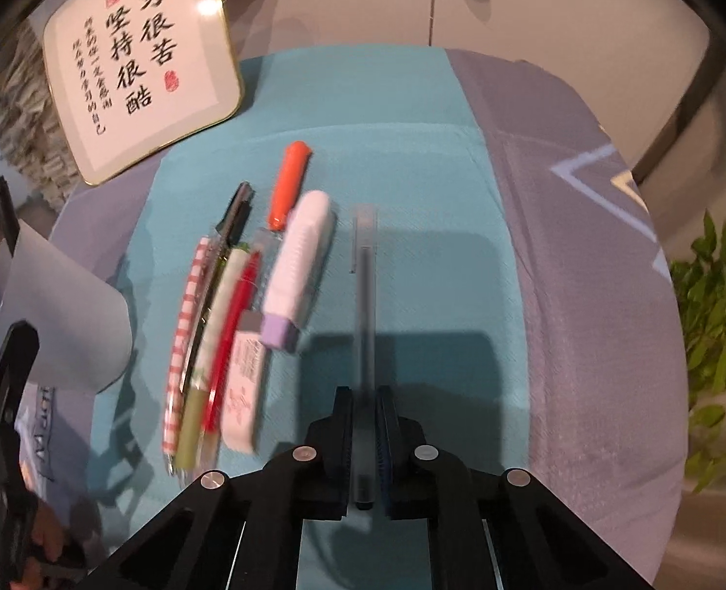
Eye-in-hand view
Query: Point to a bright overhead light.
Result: can't see any bright overhead light
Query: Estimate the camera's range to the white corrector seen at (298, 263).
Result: 0.123 meters
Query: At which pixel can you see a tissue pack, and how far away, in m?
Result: tissue pack not visible
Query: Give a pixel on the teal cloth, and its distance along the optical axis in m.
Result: (414, 169), 0.168 meters
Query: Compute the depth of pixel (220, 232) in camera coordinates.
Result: 0.153 meters
